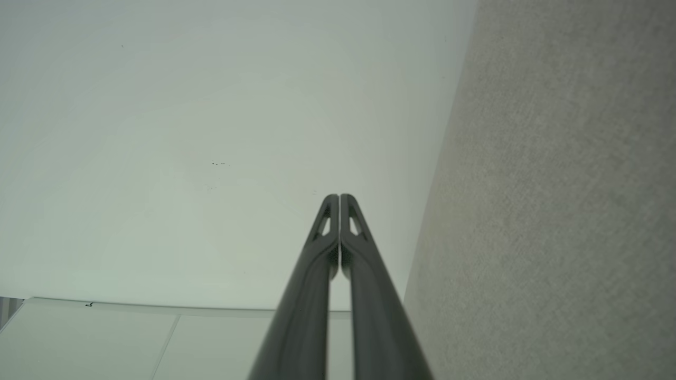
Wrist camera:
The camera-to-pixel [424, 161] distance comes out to 62.4 cm.
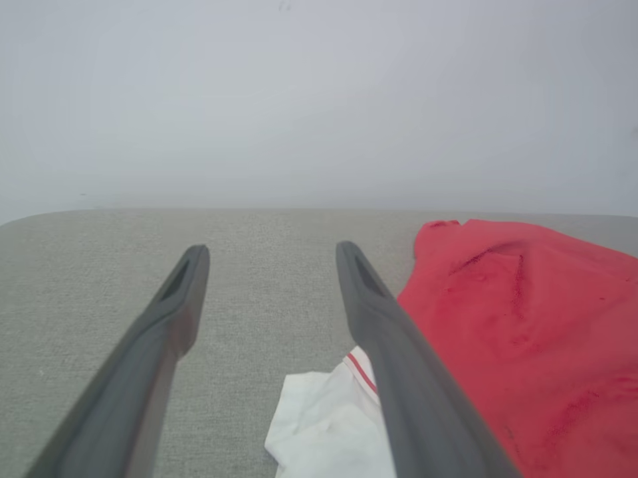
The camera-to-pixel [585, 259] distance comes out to 36.7 cm.
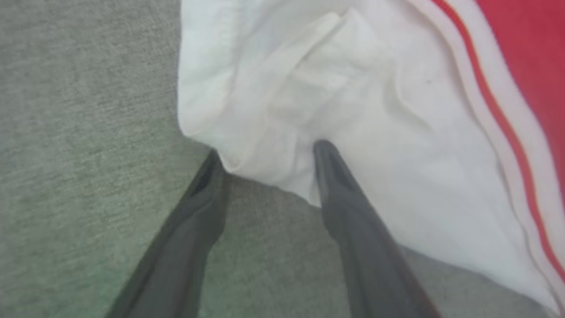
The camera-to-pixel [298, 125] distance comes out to 9.4 cm.
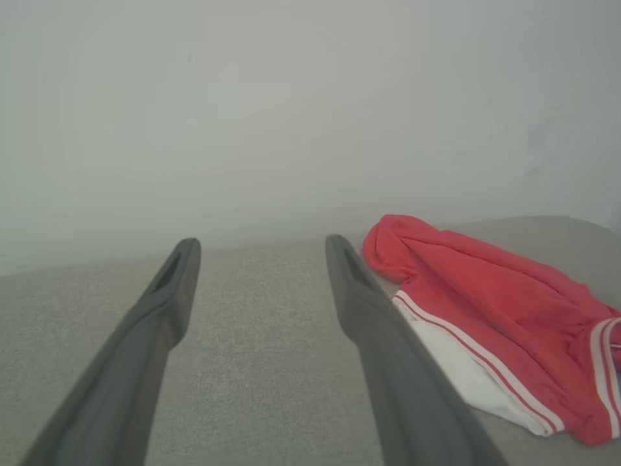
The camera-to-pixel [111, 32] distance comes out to 40.8 cm.
